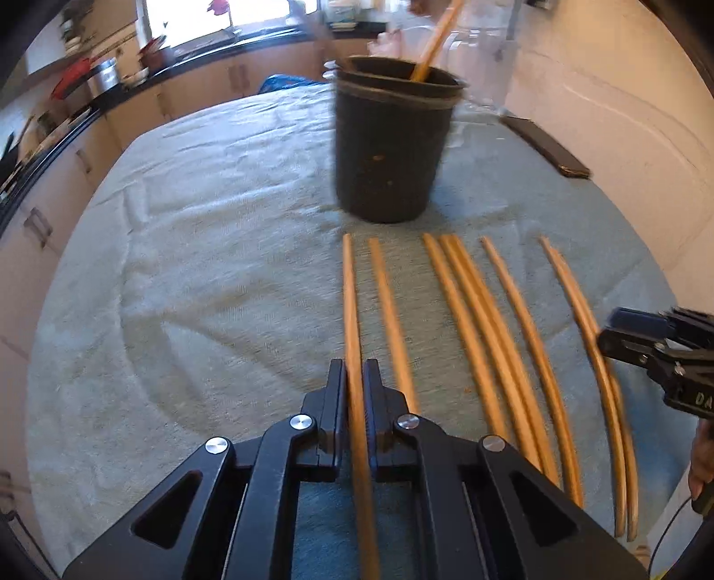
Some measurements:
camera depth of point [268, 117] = 29.1 centimetres
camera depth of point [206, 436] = 10.6 centimetres
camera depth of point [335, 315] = 14.4 centimetres
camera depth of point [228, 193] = 20.0 centimetres
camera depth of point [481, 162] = 23.9 centimetres
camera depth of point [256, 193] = 19.8 centimetres
